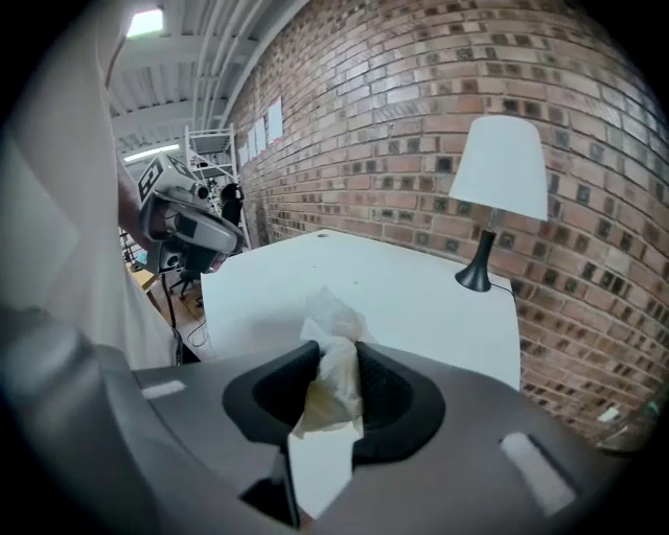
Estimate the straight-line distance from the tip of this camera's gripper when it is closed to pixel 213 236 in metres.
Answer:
0.157

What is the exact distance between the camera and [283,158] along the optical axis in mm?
910

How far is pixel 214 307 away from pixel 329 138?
780mm

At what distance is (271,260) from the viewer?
49.9cm

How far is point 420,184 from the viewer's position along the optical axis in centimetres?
43.3

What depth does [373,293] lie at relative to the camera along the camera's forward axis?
32.8cm

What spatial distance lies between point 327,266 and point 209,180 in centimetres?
255.1

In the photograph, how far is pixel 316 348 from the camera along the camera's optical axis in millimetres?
92

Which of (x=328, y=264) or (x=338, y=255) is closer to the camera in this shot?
(x=328, y=264)

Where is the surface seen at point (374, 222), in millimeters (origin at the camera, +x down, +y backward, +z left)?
(-174, -610, -153)

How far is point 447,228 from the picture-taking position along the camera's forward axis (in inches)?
16.60

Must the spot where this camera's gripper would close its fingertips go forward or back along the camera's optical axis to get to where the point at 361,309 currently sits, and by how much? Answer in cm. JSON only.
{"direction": "forward", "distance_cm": 17.9}

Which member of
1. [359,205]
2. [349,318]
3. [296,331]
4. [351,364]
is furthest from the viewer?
[359,205]

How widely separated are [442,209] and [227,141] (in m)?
2.841

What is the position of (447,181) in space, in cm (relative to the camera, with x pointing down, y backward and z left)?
(-24.6, -37.1, -32.5)

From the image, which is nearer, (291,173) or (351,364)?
(351,364)

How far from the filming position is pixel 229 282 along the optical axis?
0.383 metres

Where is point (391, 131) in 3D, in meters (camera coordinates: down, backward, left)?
(-0.454, -0.421, -0.185)

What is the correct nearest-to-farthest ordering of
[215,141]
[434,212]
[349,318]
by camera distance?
[349,318], [434,212], [215,141]

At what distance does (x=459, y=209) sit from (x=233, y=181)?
246.1cm

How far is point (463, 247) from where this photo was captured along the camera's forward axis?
1.323 ft

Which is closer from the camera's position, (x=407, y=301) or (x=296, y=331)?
(x=296, y=331)

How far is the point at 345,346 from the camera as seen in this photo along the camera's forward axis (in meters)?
0.092

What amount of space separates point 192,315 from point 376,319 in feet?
6.202

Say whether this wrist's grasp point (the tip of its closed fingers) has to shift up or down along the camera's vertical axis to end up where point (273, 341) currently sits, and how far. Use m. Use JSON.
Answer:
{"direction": "down", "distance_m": 0.068}

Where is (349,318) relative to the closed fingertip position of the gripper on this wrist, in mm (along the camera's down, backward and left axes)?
(-16, -1, -16)

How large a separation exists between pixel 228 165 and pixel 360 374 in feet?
8.369
